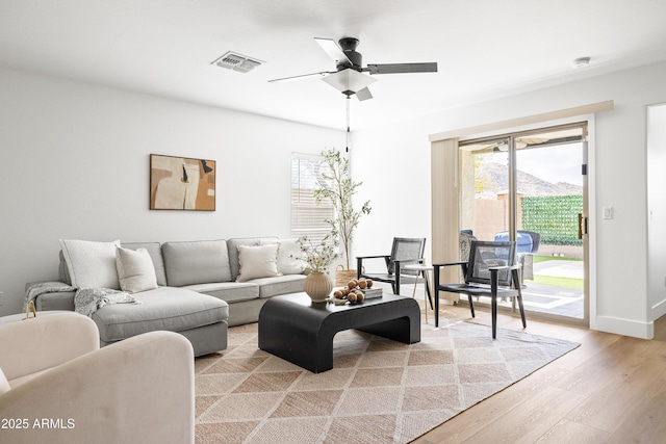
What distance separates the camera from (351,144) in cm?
665

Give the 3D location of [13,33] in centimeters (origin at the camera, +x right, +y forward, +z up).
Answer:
(-240, 306, 141)

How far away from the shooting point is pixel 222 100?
190 inches

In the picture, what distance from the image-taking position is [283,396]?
8.42ft

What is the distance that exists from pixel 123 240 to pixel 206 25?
2558mm

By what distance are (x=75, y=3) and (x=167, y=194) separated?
2.33m

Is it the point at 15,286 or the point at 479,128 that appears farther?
the point at 479,128

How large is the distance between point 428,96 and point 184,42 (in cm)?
274

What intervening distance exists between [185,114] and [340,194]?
249 centimetres

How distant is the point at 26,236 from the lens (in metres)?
3.81

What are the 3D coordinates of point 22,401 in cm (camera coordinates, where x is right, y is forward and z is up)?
(-88, 115, -51)

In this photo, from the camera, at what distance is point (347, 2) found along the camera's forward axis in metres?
2.67

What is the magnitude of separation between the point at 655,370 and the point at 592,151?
212 centimetres

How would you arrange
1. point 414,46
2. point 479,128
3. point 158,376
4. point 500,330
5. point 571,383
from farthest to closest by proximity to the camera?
point 479,128 → point 500,330 → point 414,46 → point 571,383 → point 158,376

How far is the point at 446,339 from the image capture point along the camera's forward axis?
3.75 meters

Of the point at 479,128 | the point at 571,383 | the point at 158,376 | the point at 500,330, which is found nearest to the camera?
the point at 158,376

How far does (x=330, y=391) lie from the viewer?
8.66 ft

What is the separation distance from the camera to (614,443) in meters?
2.02

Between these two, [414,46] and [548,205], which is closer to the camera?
[414,46]

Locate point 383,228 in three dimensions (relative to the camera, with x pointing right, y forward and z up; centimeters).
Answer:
(76, 617, -9)

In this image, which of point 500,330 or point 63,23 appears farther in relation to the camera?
point 500,330

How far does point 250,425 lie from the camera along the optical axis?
7.23 feet

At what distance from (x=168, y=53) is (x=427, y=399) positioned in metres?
3.34
